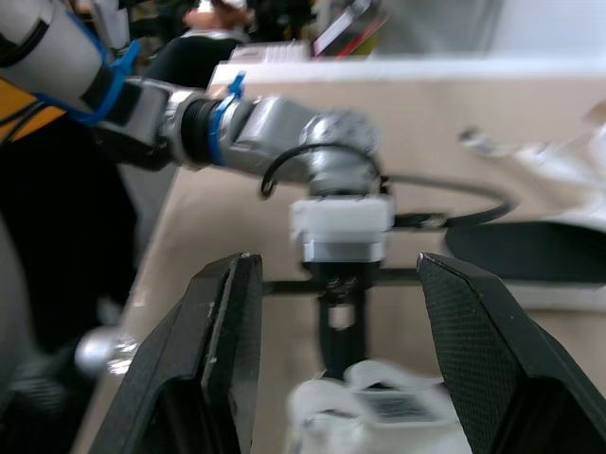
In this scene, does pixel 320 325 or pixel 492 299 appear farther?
pixel 320 325

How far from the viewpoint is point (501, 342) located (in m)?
0.064

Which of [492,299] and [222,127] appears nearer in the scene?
[492,299]

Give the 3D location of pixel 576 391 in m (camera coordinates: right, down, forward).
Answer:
(0.042, 0.025, 0.057)

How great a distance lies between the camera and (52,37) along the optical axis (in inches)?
9.47

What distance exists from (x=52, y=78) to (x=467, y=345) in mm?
304

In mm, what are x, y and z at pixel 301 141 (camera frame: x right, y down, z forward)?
(-4, -63, 265)

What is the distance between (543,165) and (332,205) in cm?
32.7

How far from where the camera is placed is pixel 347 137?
0.823 ft

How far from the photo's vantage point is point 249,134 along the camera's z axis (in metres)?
0.269

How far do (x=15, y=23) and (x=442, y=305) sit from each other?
0.290 meters

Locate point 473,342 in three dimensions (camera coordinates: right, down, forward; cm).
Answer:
(3.3, 2.2, 7.3)

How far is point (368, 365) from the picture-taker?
7.85 inches

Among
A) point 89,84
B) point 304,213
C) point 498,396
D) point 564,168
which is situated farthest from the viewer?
point 564,168

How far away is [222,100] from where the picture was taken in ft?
0.964

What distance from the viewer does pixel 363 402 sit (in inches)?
6.84

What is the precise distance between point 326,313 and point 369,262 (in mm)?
61

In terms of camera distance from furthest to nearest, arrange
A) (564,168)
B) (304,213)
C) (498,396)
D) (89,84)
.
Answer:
1. (564,168)
2. (89,84)
3. (304,213)
4. (498,396)

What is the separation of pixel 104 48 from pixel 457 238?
0.318 m

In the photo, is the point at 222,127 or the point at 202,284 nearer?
the point at 202,284

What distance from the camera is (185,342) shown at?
6.3cm

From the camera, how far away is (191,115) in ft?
0.961

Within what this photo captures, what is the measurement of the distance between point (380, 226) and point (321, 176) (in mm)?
85
